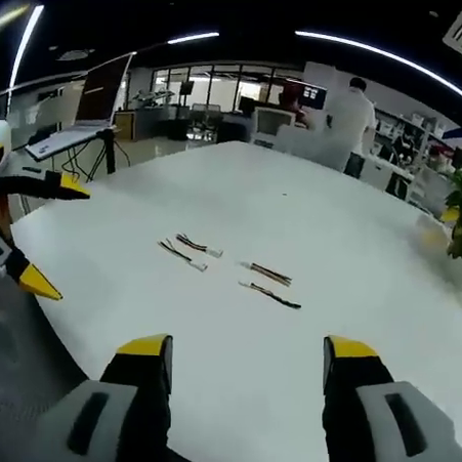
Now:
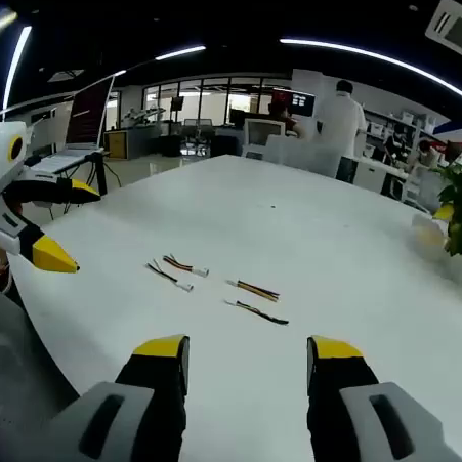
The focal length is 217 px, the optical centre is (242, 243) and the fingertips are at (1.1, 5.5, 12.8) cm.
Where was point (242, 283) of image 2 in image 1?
[256, 266]
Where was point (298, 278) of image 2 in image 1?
[309, 265]
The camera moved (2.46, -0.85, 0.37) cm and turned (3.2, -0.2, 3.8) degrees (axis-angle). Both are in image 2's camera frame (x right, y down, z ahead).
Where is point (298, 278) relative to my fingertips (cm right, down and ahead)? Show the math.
In image 1: (309, 265)
Lens distortion: small
Corrected for the turn = (309, 265) rotated by (-3.2, 0.2, -3.8) degrees = (312, 273)
Shift in x = 312 - 298 = 14 px
Pixels from centre = 312 - 242 = 70 px
Depth = (focal length · move right - pixels from centre · move ahead) / shift = (217 · 2.46 - 70 · 0.37) / 14 = (533.82 - 25.9) / 14 = 507.92 / 14 = 36.3 cm
Right of the camera ≈ 9.6 cm
Down from the camera ≈ 5.9 cm
From the fingertips = (right, down, depth) - fingertips = (9.6, 5.9, 36.3) - (1.1, 5.5, 12.8) = (8.5, 0.4, 23.5) cm
If I closed now, would that point be between the fingertips? no
